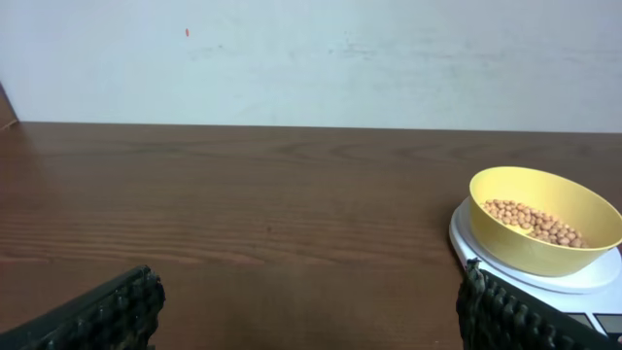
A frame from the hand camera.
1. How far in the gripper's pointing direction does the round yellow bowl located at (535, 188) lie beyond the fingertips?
About 8.4 inches
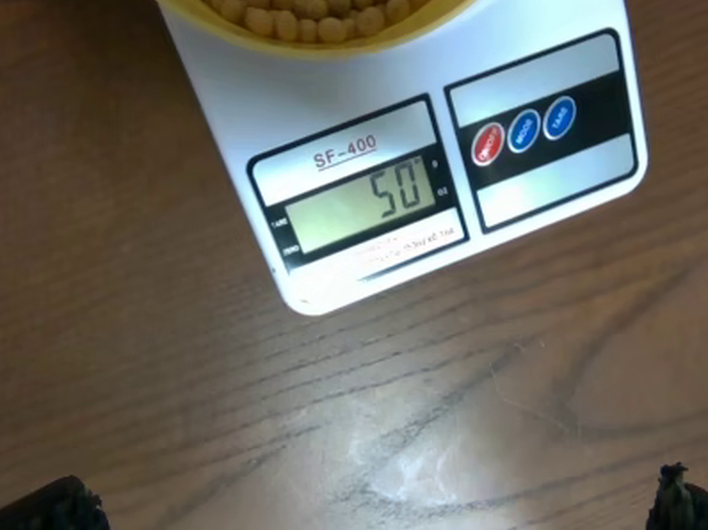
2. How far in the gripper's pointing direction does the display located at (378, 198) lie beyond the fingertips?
About 5.3 inches
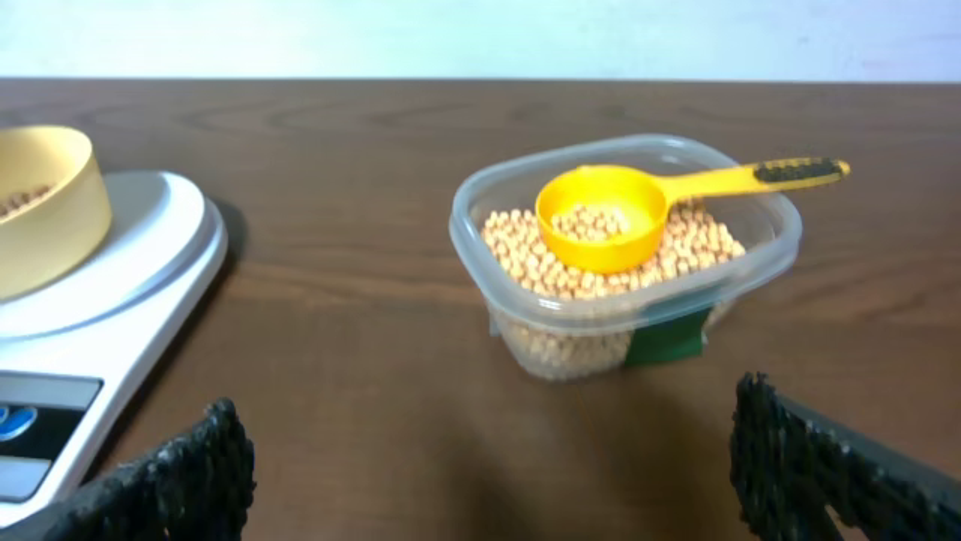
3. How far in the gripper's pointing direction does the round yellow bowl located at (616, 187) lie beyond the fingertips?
About 7.2 inches
